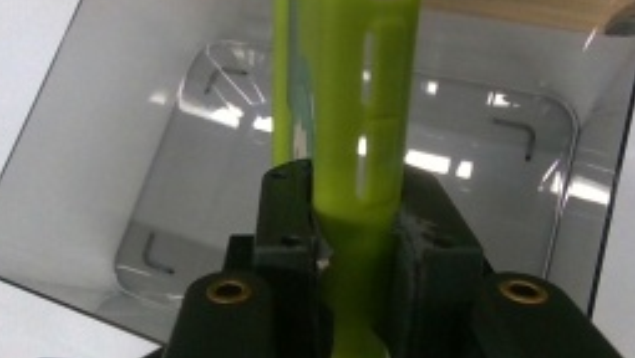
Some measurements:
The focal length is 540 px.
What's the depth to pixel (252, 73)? 32.6 centimetres
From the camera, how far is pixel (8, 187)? 22.7 centimetres
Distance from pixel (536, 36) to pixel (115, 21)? 21.9 centimetres
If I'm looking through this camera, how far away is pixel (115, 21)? 26.6 centimetres
